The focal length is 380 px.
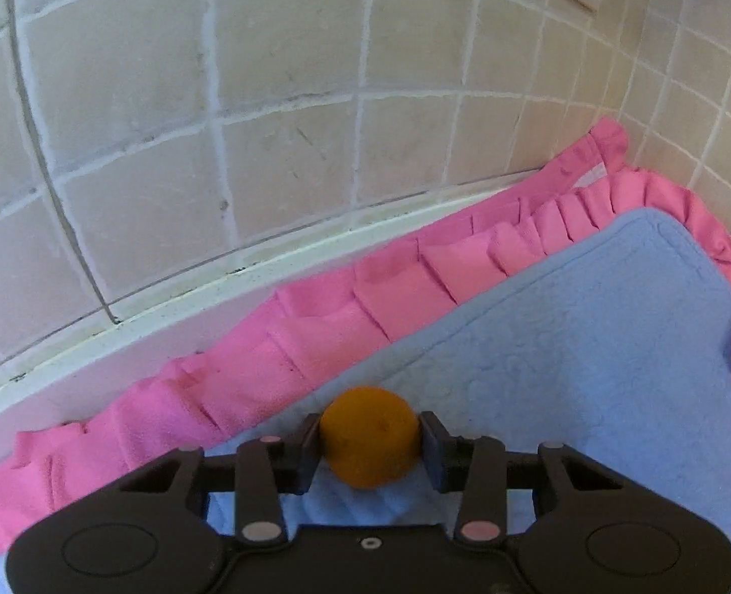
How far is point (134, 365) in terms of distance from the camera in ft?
0.554

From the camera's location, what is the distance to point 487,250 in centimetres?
24.7

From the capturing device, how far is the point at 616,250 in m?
0.278

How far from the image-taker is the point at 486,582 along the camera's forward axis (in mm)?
43

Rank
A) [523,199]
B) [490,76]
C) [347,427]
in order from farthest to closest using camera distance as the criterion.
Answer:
1. [523,199]
2. [490,76]
3. [347,427]

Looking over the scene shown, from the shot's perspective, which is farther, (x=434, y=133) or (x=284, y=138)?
(x=434, y=133)

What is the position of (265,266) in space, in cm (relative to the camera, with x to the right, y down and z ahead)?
(-5.6, -1.8, 20.3)

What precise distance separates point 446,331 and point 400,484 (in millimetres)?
88

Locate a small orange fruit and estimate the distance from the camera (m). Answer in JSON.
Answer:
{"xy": [369, 435], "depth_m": 0.123}

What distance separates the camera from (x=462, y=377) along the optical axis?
18.1 centimetres

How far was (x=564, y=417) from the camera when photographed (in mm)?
167

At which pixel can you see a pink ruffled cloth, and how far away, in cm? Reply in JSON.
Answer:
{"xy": [318, 323], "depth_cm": 19.8}

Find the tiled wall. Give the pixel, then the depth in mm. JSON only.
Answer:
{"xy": [268, 107], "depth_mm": 151}

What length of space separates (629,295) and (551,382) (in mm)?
129

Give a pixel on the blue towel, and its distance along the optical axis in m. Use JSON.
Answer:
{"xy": [594, 332], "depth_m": 0.210}

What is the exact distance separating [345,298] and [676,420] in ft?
0.737

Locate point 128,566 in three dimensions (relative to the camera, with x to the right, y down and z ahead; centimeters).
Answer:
(-4.0, 4.4, 4.1)

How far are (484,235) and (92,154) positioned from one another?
0.236 metres

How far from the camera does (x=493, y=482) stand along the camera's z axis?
7.1 centimetres

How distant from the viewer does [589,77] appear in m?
0.261

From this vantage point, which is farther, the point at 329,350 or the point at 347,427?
the point at 329,350
